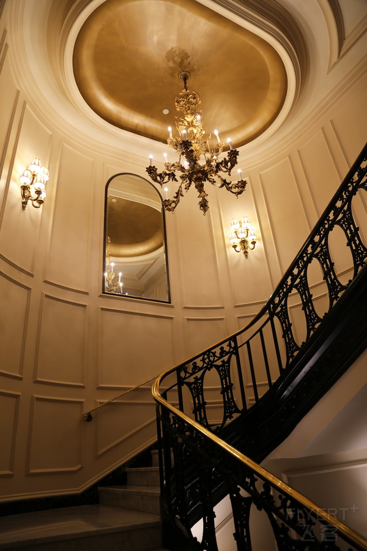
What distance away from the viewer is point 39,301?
4.75 metres

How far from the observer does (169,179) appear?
5059 mm

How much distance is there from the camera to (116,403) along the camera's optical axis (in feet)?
16.2

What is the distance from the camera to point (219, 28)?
5.55 meters

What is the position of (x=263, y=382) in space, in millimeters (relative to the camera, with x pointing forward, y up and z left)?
(5719, -1675, -1253)

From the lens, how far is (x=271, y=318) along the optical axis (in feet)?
12.6

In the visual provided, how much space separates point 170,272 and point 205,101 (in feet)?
10.3

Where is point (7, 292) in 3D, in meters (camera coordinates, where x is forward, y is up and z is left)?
(4.32, -0.20, 2.09)

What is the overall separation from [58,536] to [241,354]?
4.05 metres

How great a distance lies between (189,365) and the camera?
5.72 meters

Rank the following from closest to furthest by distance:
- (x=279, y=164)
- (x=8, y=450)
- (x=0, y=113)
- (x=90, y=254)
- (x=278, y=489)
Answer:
(x=278, y=489), (x=8, y=450), (x=0, y=113), (x=90, y=254), (x=279, y=164)

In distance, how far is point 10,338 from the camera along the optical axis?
167 inches

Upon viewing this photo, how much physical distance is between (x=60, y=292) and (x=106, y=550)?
3312mm

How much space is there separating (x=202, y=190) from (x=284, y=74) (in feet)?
9.93

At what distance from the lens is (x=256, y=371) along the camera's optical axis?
5.88 meters

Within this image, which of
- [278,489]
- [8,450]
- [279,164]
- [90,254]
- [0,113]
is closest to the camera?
[278,489]

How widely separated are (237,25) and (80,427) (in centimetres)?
613

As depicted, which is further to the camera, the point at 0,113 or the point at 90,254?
the point at 90,254

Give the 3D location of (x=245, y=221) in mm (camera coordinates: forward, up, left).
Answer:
(6781, 996, -1155)

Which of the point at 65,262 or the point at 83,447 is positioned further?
the point at 65,262

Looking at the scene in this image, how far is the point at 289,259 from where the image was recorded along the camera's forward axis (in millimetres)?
6375

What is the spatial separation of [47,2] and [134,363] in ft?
16.5
